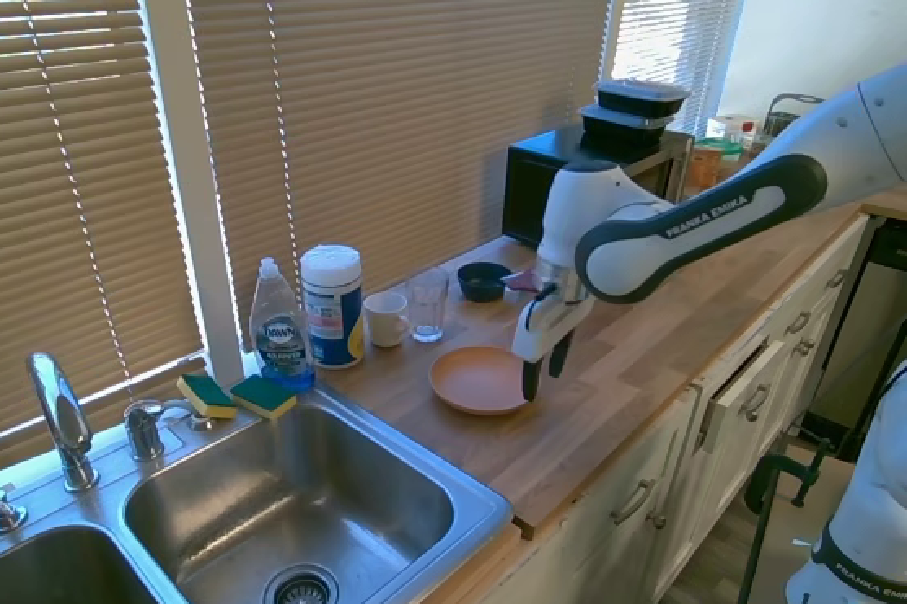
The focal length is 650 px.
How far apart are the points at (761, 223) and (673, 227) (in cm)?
8.1
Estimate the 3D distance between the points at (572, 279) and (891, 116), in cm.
36.7
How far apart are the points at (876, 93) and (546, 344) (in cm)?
44.6
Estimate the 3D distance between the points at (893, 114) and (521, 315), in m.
0.43
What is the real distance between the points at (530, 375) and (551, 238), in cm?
20.6
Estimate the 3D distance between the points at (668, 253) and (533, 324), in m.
0.21
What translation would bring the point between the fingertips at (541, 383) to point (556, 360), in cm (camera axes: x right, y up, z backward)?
2.7, 3.4, -1.6
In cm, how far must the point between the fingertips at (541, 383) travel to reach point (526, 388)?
5.2
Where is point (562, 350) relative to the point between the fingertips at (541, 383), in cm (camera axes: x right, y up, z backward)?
3.3, 5.0, -0.1
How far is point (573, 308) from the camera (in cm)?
93.9
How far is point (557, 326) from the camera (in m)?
0.91
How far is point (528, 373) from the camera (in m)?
0.95
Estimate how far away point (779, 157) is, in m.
0.65
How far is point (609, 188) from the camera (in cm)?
80.6
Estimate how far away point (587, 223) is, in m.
0.82
